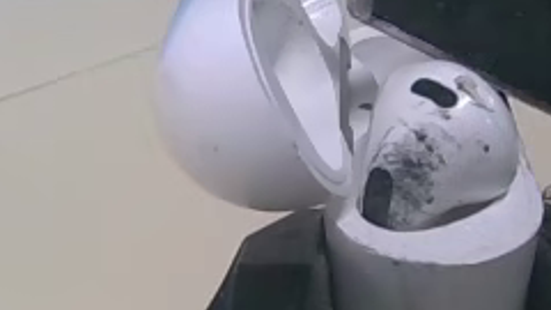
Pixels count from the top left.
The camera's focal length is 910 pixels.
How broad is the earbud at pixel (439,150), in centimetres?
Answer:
about 1.3 centimetres
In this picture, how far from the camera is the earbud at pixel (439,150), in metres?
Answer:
about 0.077 metres
